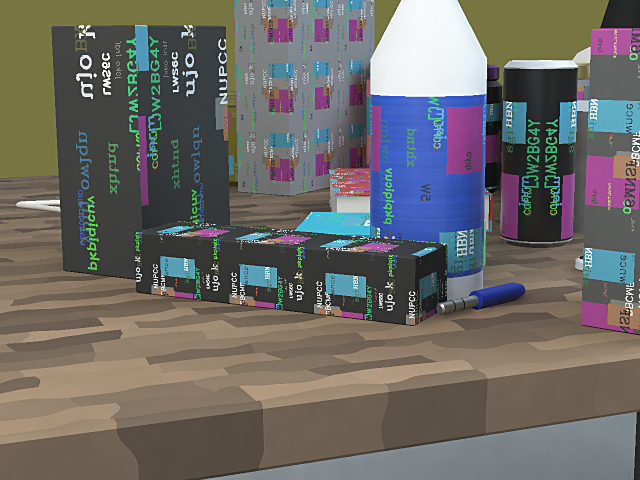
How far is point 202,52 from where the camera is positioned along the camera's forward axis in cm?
74.9

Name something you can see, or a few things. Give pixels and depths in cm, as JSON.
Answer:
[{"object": "can", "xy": [538, 152], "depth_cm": 79.9}, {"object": "plug", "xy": [484, 298], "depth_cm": 62.8}]

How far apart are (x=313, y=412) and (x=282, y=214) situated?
508 mm

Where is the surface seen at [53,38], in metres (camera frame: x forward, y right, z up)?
(0.718, -0.171, 0.129)

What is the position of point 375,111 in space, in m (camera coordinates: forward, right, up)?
(0.648, 0.032, 0.074)

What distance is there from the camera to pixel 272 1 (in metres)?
1.065

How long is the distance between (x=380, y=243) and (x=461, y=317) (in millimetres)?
62

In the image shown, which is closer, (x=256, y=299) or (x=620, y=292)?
(x=620, y=292)

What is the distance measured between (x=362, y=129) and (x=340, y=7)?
13.4 cm

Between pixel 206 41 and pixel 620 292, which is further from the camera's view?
pixel 206 41

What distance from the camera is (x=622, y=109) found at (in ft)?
1.848

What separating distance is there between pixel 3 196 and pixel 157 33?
460 millimetres

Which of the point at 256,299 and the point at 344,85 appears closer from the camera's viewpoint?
the point at 256,299

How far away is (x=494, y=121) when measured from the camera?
1078 millimetres

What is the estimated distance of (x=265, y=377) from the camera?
0.509 m

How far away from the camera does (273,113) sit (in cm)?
108.4

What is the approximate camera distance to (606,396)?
1.767ft

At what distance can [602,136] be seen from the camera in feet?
1.878
